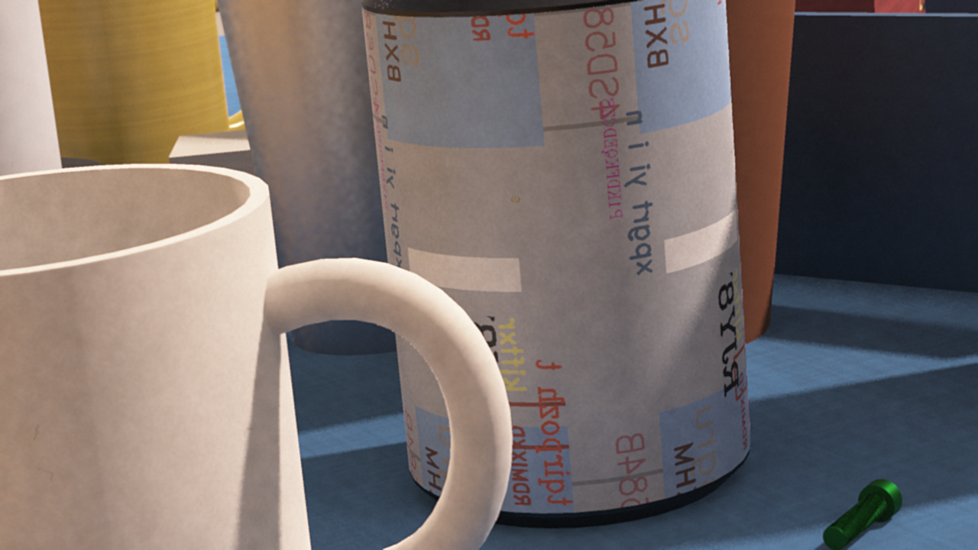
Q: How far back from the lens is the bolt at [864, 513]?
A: 38.9 cm
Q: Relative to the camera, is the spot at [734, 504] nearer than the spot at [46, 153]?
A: yep
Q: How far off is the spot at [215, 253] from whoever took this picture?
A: 30.9 cm
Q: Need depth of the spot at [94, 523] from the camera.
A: 30.3 cm
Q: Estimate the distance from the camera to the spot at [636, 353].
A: 39.8 cm
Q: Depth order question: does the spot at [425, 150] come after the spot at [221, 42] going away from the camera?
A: nope
